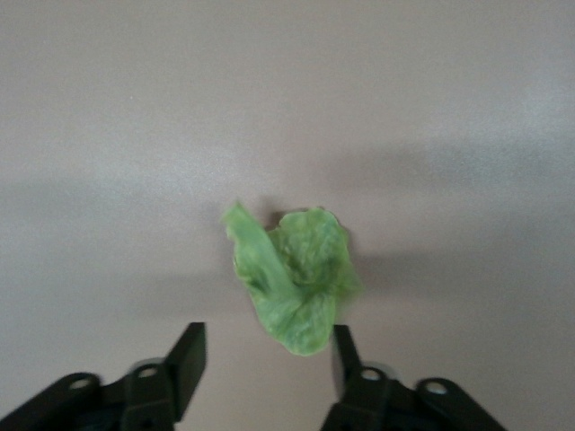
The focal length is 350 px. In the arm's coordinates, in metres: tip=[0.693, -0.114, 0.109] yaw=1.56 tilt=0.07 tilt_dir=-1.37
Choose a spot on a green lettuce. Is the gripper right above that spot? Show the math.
Green lettuce: pixel (294, 268)
Where the gripper would land: (287, 283)
Offset right in the image ≈ 0.005 m
Offset up in the image ≈ 0.012 m
Image right, in the arm's axes = (cos(yaw), sin(yaw)) = (cos(1.56), sin(1.56)) = (0.011, 1.000)
Image up, in the arm's axes = (-sin(yaw), cos(yaw)) = (-1.000, 0.011)
Move = offset right * image right + offset up * image up = 0.005 * (0.011, 1.000) + 0.012 * (-1.000, 0.011) = (-0.012, 0.005) m
Target = tip + move = (0.693, -0.114) + (-0.012, 0.005) = (0.681, -0.109) m
Distance to move = sqrt((-0.012)^2 + 0.005^2) = 0.013 m
Lined up (within 0.02 m)? 0.013 < 0.02, so yes
